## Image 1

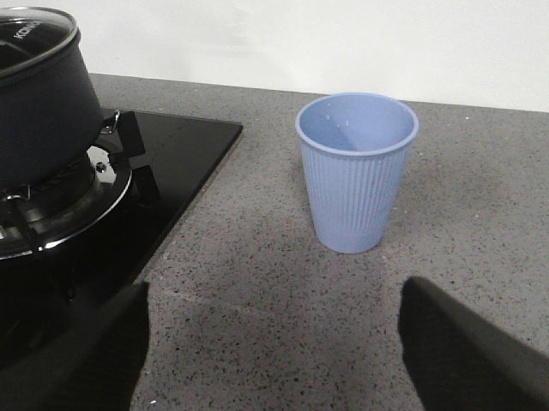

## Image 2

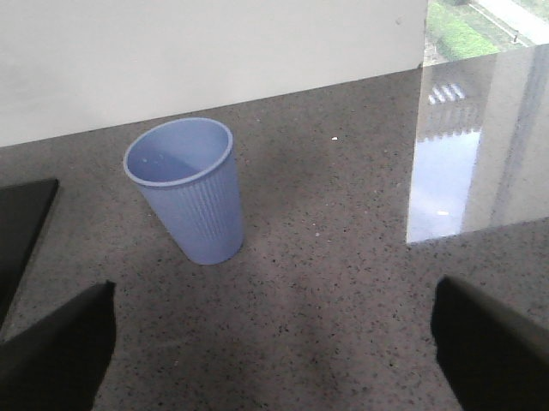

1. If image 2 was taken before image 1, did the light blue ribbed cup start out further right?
no
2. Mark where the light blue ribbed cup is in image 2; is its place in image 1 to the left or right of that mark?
right
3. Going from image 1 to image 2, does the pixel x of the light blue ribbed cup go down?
yes
